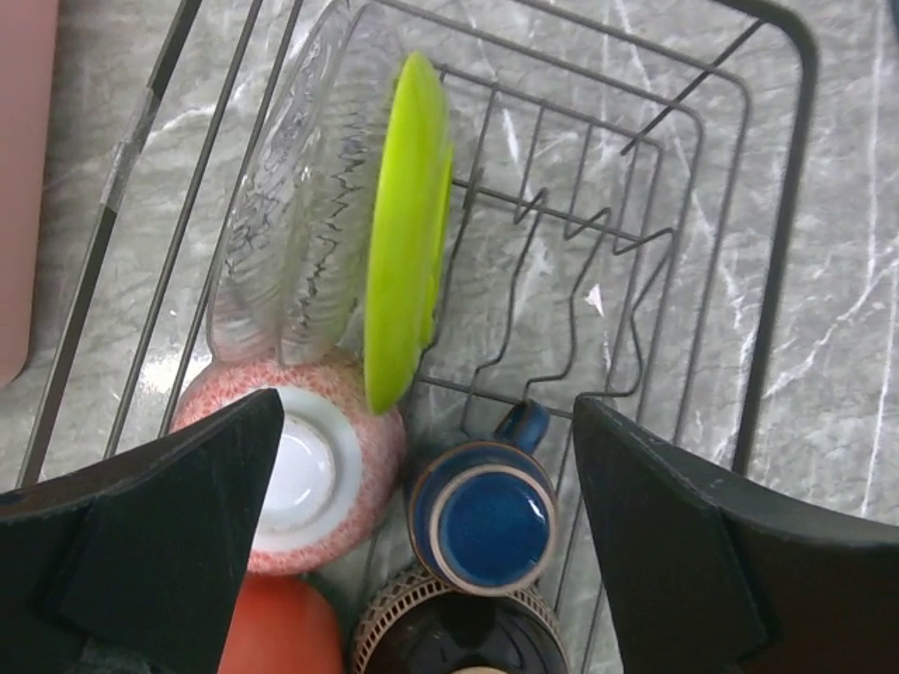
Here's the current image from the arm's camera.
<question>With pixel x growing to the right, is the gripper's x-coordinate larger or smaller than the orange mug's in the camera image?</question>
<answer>larger</answer>
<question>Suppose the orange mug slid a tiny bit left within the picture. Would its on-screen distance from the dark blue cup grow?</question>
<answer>yes</answer>
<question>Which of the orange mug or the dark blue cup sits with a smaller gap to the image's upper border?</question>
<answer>the dark blue cup</answer>
